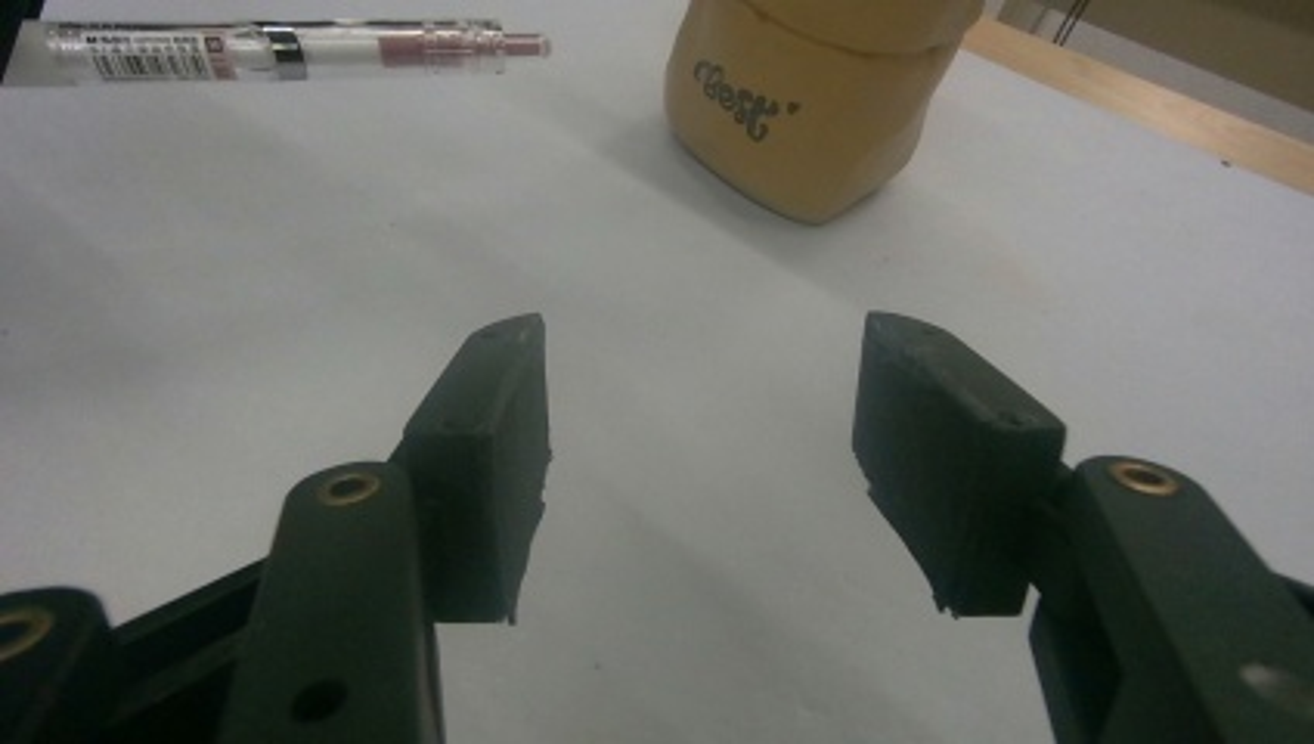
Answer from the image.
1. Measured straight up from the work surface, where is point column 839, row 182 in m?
0.020
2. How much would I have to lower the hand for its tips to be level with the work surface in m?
0.047
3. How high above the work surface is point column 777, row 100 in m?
0.040
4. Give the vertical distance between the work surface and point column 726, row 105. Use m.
0.031
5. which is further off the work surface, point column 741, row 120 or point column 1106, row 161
point column 741, row 120
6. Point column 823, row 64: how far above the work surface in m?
0.053
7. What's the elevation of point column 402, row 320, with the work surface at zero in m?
0.000
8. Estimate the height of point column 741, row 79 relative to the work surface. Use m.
0.040
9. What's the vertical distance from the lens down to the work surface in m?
0.138
